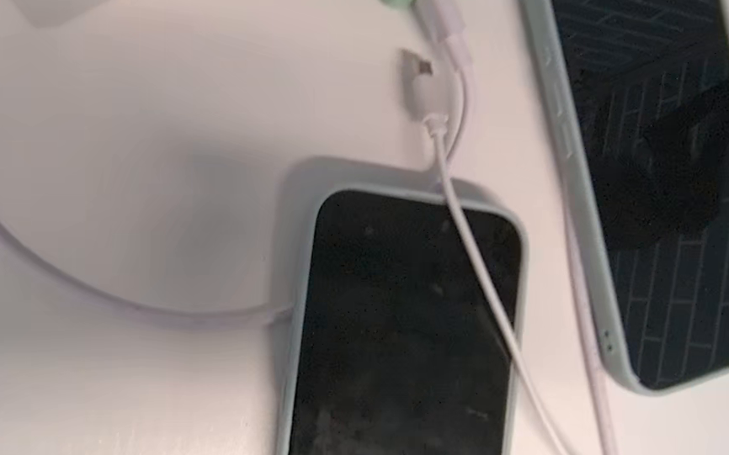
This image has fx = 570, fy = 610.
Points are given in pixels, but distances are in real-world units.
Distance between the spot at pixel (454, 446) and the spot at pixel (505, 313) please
~4.2 centimetres
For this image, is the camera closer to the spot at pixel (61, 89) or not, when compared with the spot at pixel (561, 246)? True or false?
True
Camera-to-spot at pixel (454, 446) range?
~18.2 centimetres
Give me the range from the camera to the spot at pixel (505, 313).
~18.6 centimetres
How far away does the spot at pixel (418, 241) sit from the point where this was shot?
~18.3 centimetres
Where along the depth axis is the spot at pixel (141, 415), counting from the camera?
~16.5 centimetres
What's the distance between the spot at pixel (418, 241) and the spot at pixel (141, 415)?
~9.9 centimetres
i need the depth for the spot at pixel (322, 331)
~17.1 centimetres
